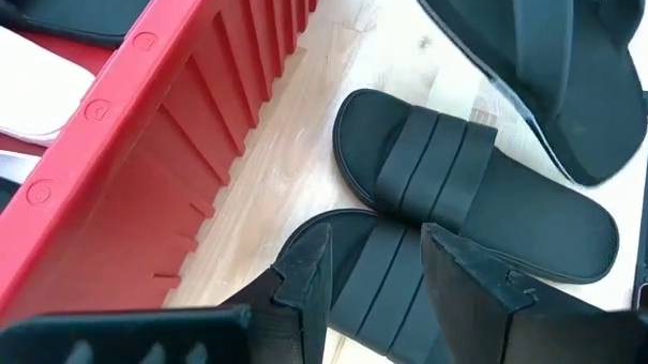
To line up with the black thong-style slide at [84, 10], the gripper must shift left.
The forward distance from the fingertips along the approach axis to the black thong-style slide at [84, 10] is 10.3 inches.
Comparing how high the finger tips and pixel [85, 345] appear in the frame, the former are higher.
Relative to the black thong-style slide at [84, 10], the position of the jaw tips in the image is lower.
